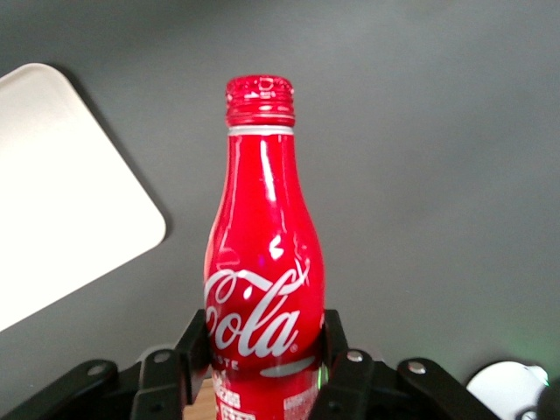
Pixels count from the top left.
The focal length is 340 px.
The distance from the camera to the tray at pixel (62, 192) exceeds that to the surface at (248, 201) by 32.2 centimetres.
The photo places the surface at (325, 118) at a depth of 46.2 centimetres.
The 3D distance between the surface at (255, 87) and the surface at (208, 161) comes to 35.2 centimetres.
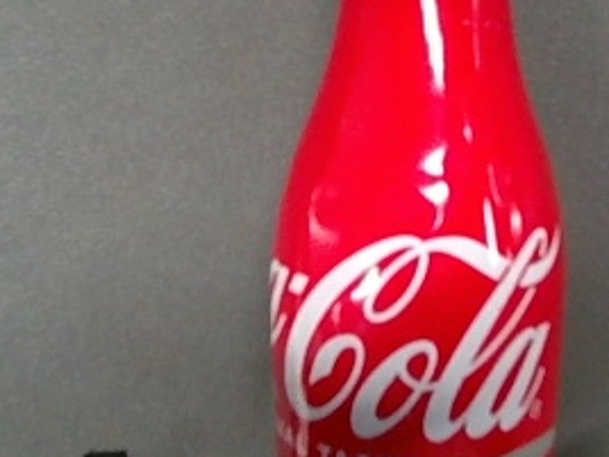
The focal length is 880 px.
The photo places the coke bottle at pixel (419, 303) at a depth of 13.1 centimetres.
The 3D distance between the coke bottle at pixel (419, 303) and the surface at (237, 151) comes to 6.7 centimetres.
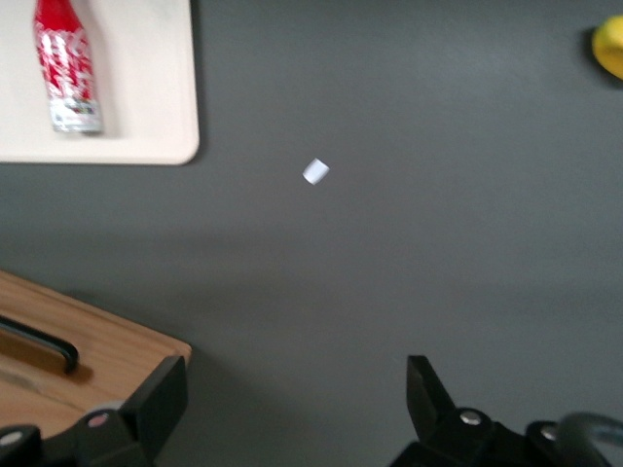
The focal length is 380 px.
The photo places the surface at (99, 208) at a depth of 51.1 centimetres.
The 3D distance between the bottle at pixel (64, 66) and the surface at (325, 281) comes to 41.8 centimetres.
